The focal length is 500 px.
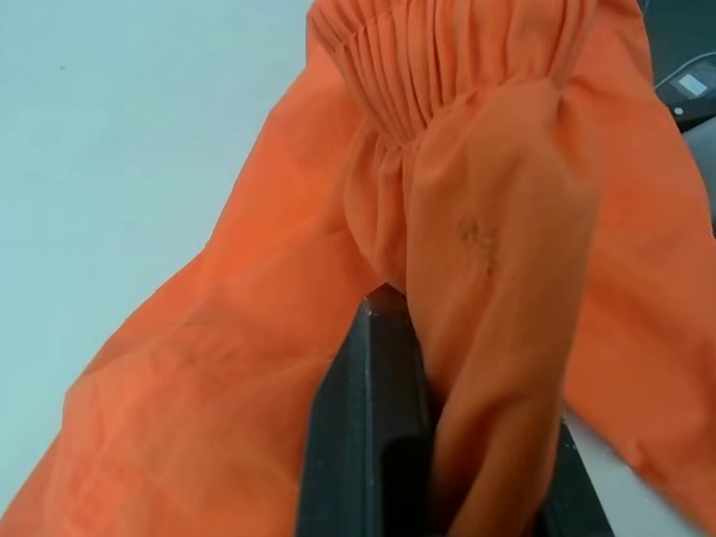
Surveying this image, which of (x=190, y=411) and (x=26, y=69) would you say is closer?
(x=190, y=411)

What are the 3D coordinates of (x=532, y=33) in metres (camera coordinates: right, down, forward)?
(0.024, -0.033, 0.069)

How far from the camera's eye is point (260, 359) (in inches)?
3.66

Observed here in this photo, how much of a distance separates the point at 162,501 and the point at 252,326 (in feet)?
0.116

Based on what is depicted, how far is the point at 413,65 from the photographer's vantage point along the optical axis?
77mm

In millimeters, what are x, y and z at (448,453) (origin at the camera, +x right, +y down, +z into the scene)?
(11, 23, 61)

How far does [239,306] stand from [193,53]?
246 millimetres

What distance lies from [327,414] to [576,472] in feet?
0.110

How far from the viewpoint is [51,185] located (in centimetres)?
26.6

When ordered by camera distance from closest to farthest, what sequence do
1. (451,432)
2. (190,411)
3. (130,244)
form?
(451,432)
(190,411)
(130,244)

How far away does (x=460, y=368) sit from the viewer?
0.063m

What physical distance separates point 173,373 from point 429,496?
51 mm

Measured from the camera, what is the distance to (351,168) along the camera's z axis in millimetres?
98

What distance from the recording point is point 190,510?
0.248ft

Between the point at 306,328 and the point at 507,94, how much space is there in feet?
0.189

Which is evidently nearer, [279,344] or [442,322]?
[442,322]

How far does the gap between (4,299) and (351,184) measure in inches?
8.99

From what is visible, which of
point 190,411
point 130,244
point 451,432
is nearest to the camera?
point 451,432

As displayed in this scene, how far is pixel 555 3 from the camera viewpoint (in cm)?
6.8

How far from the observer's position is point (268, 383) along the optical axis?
0.087 metres

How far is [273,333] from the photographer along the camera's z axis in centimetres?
9.9

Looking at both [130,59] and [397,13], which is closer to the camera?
[397,13]

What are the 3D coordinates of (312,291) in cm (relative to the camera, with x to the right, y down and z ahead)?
(-1.0, 0.5, 10.3)
